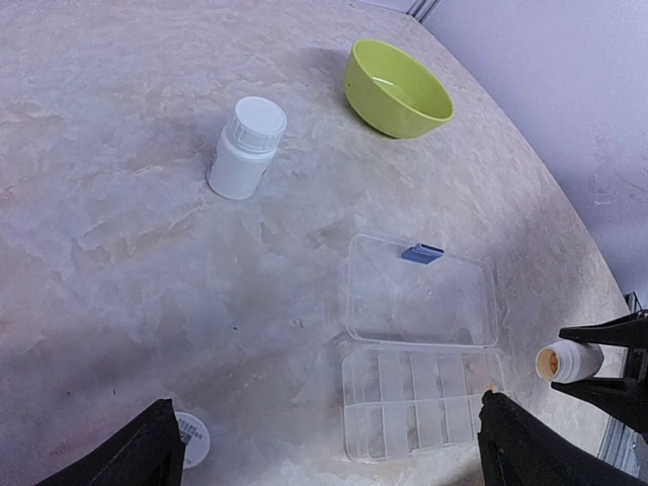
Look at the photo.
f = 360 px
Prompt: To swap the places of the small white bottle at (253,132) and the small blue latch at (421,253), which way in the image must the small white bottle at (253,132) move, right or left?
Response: Right

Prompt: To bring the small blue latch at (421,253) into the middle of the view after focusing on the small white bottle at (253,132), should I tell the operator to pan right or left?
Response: Right

